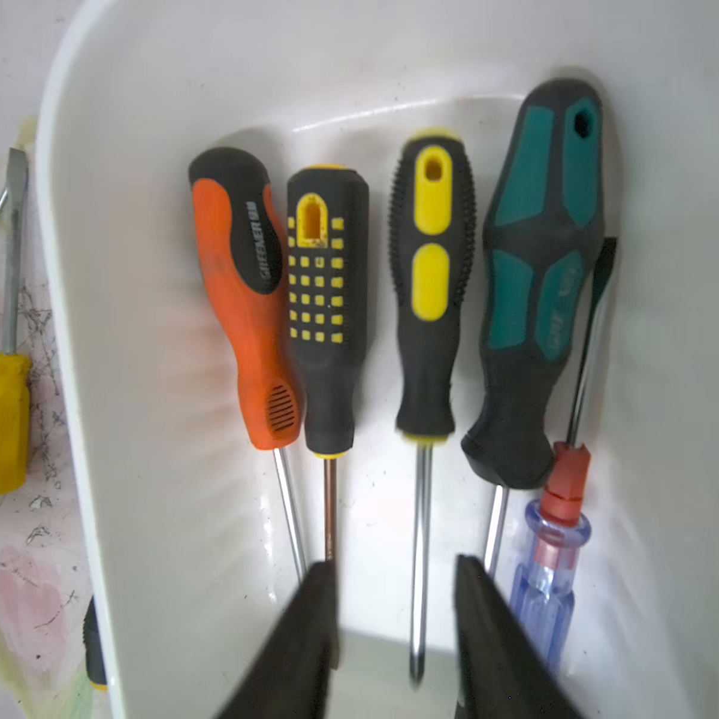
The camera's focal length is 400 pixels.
> Suppose the image were accidentally flipped left-to-right. On which side of centre would the yellow-handled screwdriver at [7, 393] then be, left or right?
(A) left
(B) right
B
> After rotating the image 360 degrees, is the long screwdriver at [430, 203] on the right or left of the yellow-handled screwdriver at [7, 393]?
(A) left
(B) right
B
